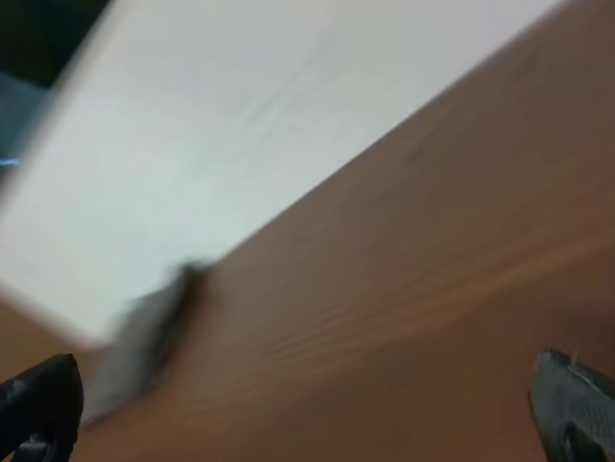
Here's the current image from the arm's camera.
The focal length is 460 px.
### Roughly how far is the spot at (x=38, y=334) from the spot at (x=396, y=313) in the actual scene in centimeters? Leave out the unit.
96.6

### What distance separates the spot at (x=297, y=51) from the camera in centimeters? Leave out the unit.
55.0

### Could you estimate how far the spot at (x=396, y=313) is from the camera in centimeters? Leave out the unit.
36.7

### Is the spot at (x=569, y=424) in front of the spot at (x=38, y=334), as seen from the camera?
Yes

